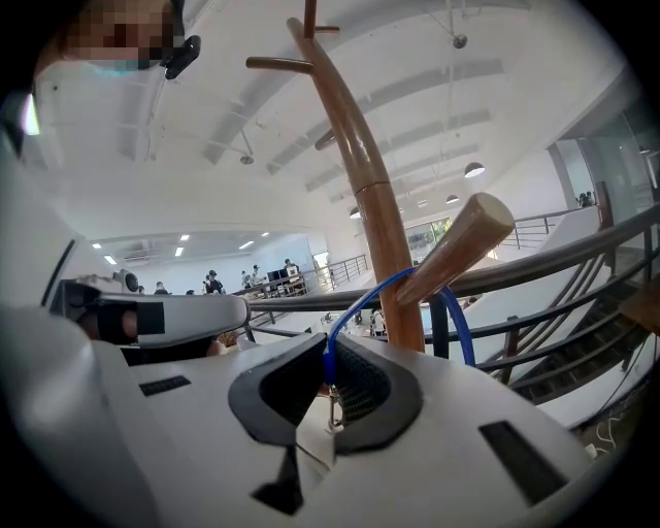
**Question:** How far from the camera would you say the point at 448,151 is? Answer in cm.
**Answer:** 343 cm

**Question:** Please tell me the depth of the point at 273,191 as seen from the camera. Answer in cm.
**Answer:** 395 cm

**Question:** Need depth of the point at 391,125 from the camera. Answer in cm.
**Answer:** 273 cm

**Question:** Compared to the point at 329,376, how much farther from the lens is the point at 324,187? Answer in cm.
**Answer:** 481 cm

